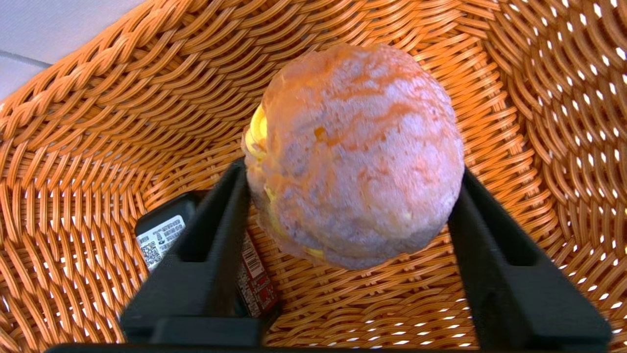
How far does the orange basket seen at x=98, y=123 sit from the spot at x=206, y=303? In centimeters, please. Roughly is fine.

About 13cm apart.

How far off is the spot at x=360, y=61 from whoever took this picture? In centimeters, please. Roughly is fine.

It's roughly 9cm from the lens.

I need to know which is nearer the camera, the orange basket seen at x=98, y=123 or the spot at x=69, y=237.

The orange basket seen at x=98, y=123 is the nearer one.

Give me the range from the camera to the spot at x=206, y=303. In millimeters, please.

It's roughly 68mm from the lens.

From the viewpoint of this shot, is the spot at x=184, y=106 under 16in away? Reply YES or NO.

YES

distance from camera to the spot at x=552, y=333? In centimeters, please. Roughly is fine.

Somewhere near 6cm.

